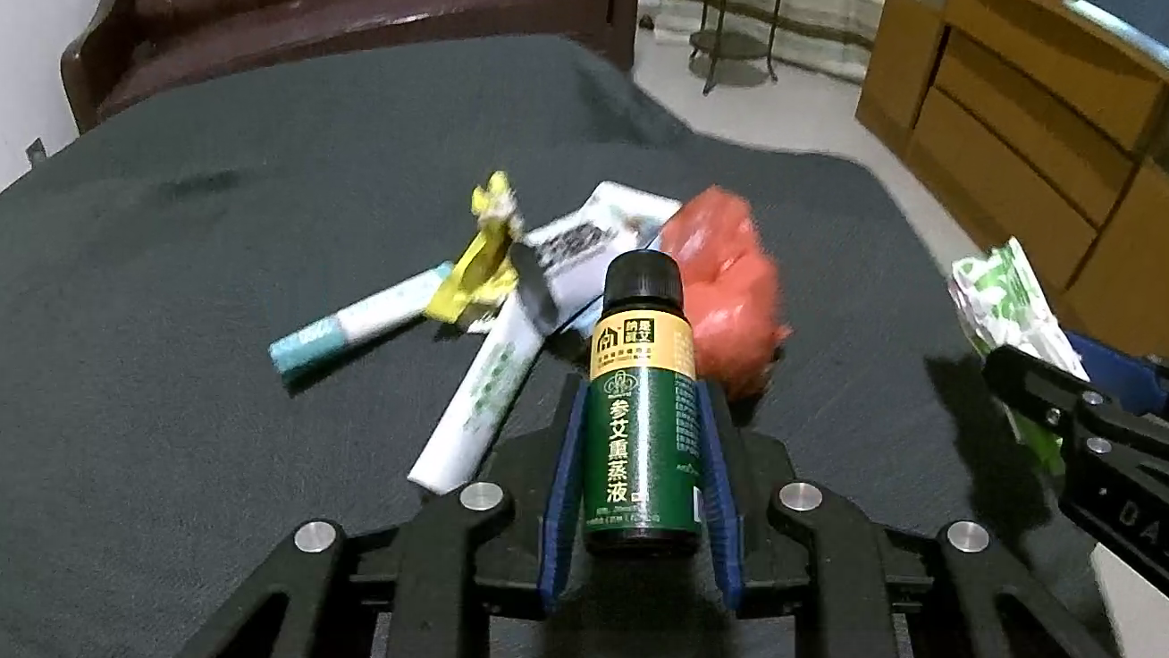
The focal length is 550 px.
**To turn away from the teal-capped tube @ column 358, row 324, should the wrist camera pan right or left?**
Right.

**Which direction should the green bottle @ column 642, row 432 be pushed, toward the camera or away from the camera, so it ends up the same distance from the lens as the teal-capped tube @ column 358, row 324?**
Away from the camera.

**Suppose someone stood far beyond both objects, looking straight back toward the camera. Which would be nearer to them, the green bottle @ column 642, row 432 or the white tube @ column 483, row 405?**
The white tube.

